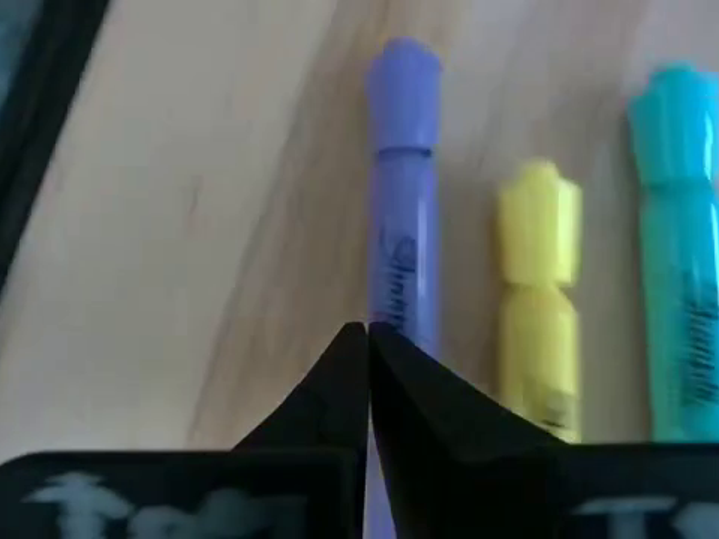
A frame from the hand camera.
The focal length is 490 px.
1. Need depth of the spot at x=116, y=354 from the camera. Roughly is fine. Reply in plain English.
About 135 millimetres from the camera.
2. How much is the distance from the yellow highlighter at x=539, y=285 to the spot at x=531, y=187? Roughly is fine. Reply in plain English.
It's about 23 millimetres.
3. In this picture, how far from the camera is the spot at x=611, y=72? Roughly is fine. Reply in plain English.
Estimated at 131 millimetres.
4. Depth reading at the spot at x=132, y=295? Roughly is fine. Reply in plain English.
The camera is 135 millimetres from the spot at x=132, y=295.
